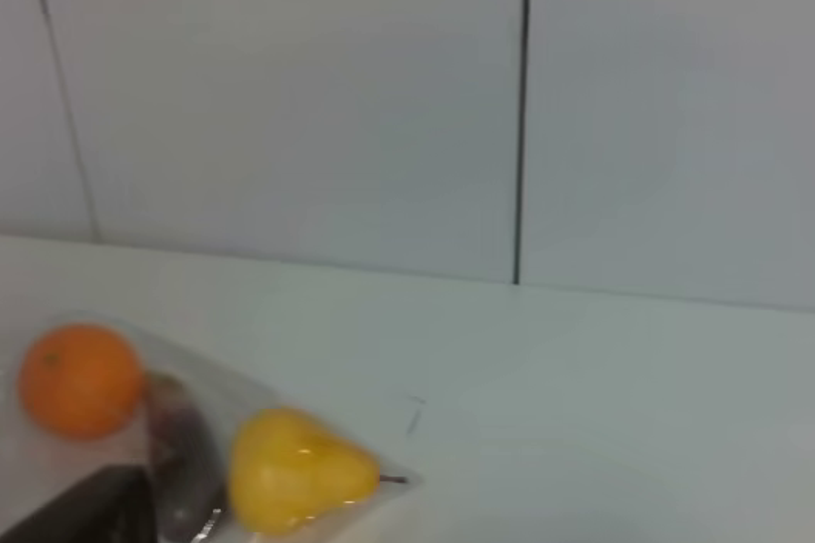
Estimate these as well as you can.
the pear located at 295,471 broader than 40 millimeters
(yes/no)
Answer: yes
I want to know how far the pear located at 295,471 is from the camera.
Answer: The pear located at 295,471 sits about 0.541 meters away.
